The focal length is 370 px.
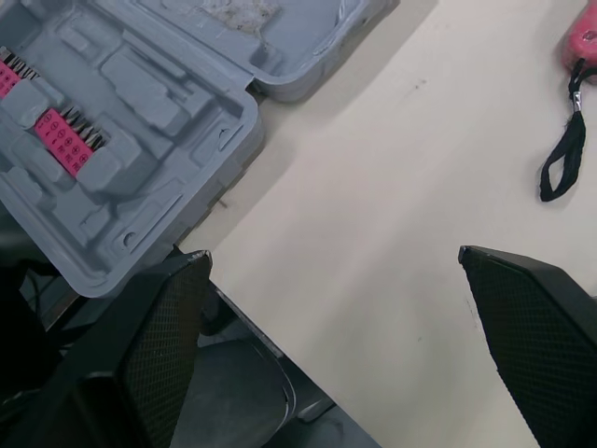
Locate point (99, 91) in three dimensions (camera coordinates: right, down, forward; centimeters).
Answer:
(-11.7, -7.7, 20.9)

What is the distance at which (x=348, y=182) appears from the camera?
0.571ft

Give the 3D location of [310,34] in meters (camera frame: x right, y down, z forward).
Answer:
(0.005, -0.101, 0.193)

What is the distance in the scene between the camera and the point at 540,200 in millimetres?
159

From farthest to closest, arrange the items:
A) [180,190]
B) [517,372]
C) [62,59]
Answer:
[62,59], [180,190], [517,372]

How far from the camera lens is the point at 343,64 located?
192 mm

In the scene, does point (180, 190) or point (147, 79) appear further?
point (147, 79)

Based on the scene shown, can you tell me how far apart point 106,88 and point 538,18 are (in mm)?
235

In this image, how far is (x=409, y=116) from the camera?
17.8 cm

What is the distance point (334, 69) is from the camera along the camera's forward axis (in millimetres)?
192

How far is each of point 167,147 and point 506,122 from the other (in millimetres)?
166

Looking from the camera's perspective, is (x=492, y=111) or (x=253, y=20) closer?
(x=492, y=111)

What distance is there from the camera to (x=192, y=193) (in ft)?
0.531

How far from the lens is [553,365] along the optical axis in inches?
2.58

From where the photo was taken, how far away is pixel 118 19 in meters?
0.210

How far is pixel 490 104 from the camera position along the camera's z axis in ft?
0.572

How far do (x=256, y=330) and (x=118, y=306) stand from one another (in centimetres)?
10.3

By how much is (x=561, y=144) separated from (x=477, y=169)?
0.037 meters

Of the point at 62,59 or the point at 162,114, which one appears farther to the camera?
the point at 62,59

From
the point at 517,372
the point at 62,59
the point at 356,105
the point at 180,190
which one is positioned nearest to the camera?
the point at 517,372

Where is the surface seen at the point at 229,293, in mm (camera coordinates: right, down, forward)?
(-33, 32, 169)

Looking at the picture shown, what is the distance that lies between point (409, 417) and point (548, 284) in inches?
3.93

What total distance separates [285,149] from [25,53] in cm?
19.5
